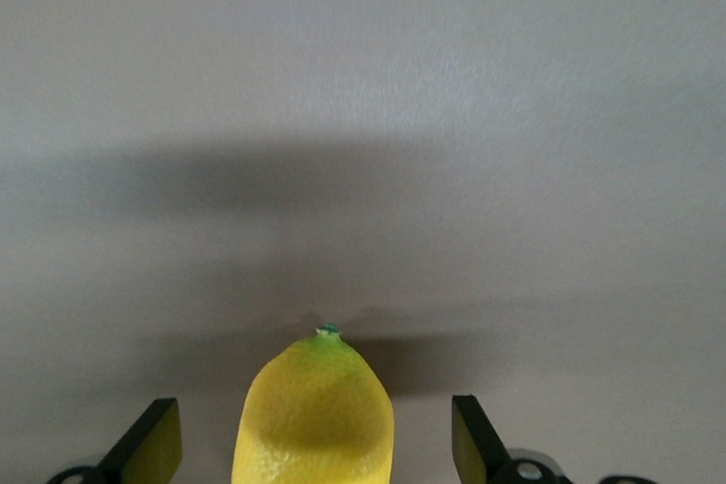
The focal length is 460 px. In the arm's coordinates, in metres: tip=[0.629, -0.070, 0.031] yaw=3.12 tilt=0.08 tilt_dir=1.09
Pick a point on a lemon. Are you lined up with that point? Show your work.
Lemon: at (317, 435)
Where the gripper would land: (317, 403)
Error right in the image ≈ 0.002 m
Error up in the image ≈ 0.003 m
Image right, in the arm's axes = (cos(yaw), sin(yaw)) = (cos(3.12), sin(3.12)) = (-1.000, 0.022)
Image up, in the arm's axes = (-sin(yaw), cos(yaw)) = (-0.022, -1.000)
Move = error right × image right + error up × image up = 0.002 × (-1.000, 0.022) + 0.003 × (-0.022, -1.000) = (-0.002, -0.003) m
Goal = tip + move = (0.629, -0.070) + (-0.002, -0.003) = (0.627, -0.073) m
Length of the move = √((-0.002)² + (-0.003)²) = 0.004 m
Lined up (within 0.02 m)? 0.004 < 0.02, so yes
